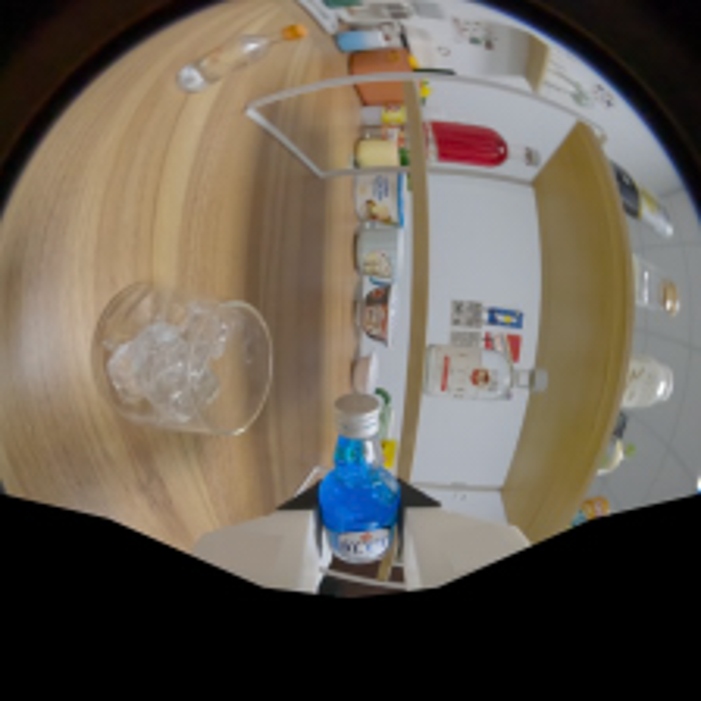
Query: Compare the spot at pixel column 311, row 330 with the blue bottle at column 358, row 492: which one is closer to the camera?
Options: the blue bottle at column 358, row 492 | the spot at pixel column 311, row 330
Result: the blue bottle at column 358, row 492
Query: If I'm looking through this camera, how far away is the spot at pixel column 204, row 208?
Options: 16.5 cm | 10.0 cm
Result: 16.5 cm
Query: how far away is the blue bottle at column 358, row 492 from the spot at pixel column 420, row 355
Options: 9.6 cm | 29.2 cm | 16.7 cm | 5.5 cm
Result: 9.6 cm
